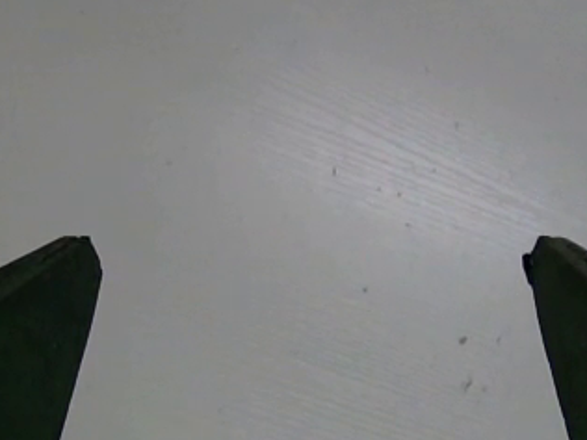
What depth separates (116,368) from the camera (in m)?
0.401

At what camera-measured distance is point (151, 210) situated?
41.4 centimetres

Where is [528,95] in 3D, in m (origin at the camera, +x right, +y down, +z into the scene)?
(0.160, -0.084, 0.480)

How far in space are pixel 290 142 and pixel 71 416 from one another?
19.3 cm

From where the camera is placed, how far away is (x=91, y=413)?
39.6cm

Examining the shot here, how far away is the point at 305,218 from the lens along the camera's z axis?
1.426ft

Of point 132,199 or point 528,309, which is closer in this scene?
point 132,199

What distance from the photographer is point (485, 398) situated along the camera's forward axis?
45.0 cm

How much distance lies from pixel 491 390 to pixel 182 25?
292 mm

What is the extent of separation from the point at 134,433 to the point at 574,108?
0.349 m

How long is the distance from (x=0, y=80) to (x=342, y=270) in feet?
0.720

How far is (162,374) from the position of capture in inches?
16.01

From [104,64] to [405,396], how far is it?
26.2cm

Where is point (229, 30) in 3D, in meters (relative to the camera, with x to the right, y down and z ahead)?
(-0.038, -0.115, 0.436)

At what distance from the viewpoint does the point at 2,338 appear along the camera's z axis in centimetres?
11.2

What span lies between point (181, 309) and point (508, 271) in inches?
8.14

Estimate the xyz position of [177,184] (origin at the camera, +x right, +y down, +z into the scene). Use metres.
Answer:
(-0.066, -0.021, 0.419)

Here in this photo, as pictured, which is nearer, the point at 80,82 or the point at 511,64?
the point at 80,82

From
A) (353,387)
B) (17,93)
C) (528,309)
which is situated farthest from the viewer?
(528,309)

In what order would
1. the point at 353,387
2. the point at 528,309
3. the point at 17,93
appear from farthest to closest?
the point at 528,309
the point at 353,387
the point at 17,93

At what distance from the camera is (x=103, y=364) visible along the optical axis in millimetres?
400

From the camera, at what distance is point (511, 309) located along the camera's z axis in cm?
46.0
